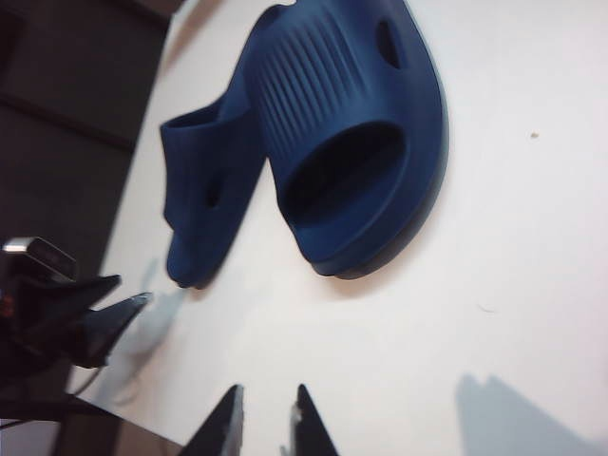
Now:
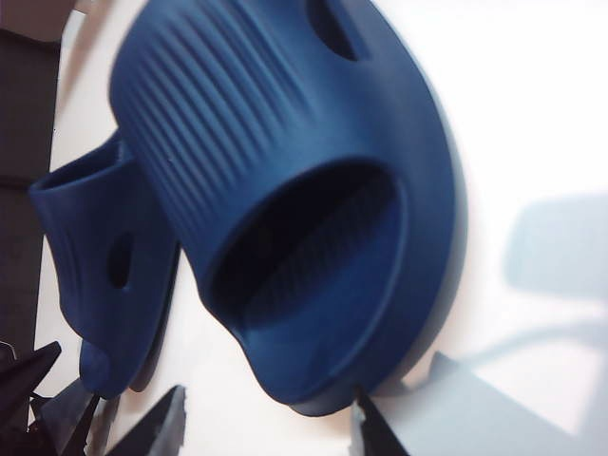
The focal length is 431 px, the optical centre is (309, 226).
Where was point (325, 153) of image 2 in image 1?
[369, 116]
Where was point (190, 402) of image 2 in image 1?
[245, 290]
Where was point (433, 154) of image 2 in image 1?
[432, 129]
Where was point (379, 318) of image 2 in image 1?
[381, 212]
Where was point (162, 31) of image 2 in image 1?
[289, 33]
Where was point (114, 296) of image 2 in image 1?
[205, 210]
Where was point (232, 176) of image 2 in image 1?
[313, 123]
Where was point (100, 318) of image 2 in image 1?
[193, 223]
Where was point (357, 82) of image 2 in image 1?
[396, 80]
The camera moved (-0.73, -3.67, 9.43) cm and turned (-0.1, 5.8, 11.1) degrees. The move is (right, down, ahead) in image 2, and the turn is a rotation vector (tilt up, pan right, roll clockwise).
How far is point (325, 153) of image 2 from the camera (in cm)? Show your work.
Same point in image 1: (369, 116)
Lens distortion: small
Without the rotation = (369, 116) rotated by (0.1, -5.8, -11.1) degrees = (303, 111)
Shift in y = 111 - 153 = -42 px
Pixels from centre = 111 - 226 = -115 px
Depth = (focal length * move down - pixels from centre * move ahead) / shift = (431 * (-3.67) - (-115) * 9.43) / (-42) = (-1581.77 - (-1084.45)) / (-42) = -497.32 / (-42) = 11.8 cm
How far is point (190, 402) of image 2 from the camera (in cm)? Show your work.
Same point in image 1: (245, 290)
Lens distortion: small
Without the rotation = (245, 290) rotated by (0.1, -5.8, -11.1) degrees = (214, 306)
Shift in y = 306 - 402 = -96 px
Pixels from centre = 306 - 226 = 80 px
Depth = (focal length * move down - pixels from centre * move ahead) / shift = (431 * (-3.67) - 80 * 9.43) / (-96) = (-1581.77 - 754.4) / (-96) = -2336.17 / (-96) = 24.3 cm
